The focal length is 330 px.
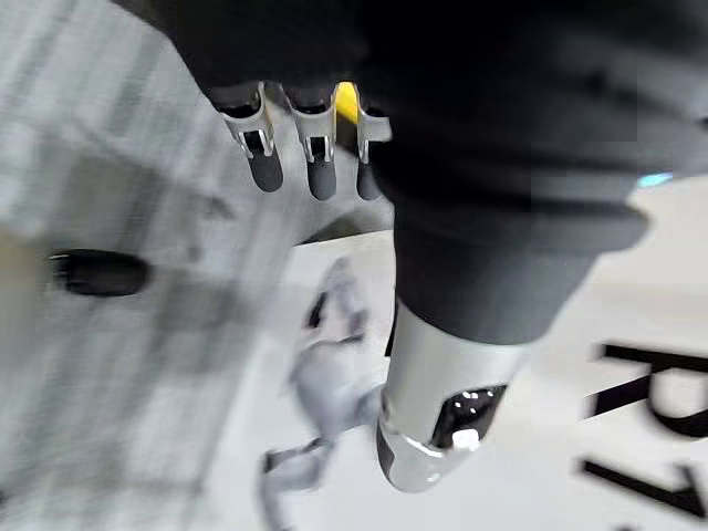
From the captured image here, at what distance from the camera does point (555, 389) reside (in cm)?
21.0

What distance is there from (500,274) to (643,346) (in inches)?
7.46

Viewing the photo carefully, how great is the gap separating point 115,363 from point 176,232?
0.696ft

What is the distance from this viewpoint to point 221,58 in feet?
0.216

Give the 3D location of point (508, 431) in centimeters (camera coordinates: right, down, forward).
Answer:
(9.6, 10.5, 22.1)

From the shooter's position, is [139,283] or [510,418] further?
[139,283]

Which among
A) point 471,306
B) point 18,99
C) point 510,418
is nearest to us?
point 471,306

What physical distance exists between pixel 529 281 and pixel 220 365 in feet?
1.954

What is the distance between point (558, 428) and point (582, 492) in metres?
0.033

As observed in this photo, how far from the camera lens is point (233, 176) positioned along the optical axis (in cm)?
58.1

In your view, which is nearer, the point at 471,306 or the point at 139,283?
the point at 471,306

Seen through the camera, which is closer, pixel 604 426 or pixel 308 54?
pixel 308 54

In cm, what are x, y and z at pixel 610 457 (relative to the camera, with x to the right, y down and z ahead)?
(13.3, 9.9, 17.9)

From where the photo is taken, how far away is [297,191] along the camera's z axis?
652mm

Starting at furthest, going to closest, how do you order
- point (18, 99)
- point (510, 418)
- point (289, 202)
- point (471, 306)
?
1. point (289, 202)
2. point (18, 99)
3. point (510, 418)
4. point (471, 306)

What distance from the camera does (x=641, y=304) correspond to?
194 mm

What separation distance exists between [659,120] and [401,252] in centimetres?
4.6

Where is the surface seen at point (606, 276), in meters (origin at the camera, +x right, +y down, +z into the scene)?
(0.155, 0.000, 0.213)

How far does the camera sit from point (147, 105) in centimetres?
50.6

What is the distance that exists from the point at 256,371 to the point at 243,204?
11.48 inches

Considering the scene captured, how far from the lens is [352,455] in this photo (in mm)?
315

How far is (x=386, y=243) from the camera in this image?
399 millimetres

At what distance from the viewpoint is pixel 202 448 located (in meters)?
0.547
